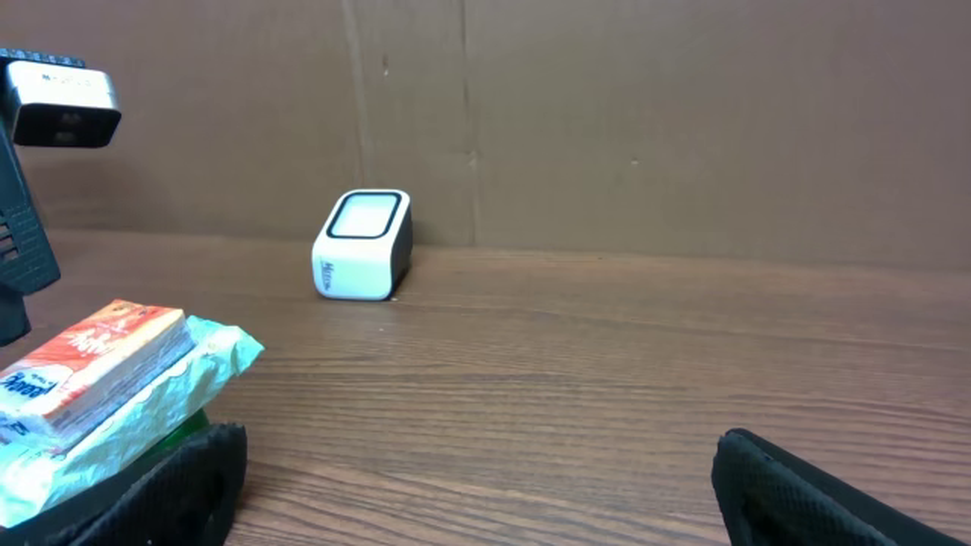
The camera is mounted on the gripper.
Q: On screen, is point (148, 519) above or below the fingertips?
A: below
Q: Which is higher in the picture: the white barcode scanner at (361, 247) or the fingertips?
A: the white barcode scanner at (361, 247)
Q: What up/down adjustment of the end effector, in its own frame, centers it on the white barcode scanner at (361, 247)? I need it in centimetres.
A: down: 11.9 cm
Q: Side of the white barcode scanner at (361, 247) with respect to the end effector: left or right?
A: left
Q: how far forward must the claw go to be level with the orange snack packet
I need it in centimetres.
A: 9.8 cm
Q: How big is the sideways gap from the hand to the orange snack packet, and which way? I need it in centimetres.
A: left: 17.9 cm
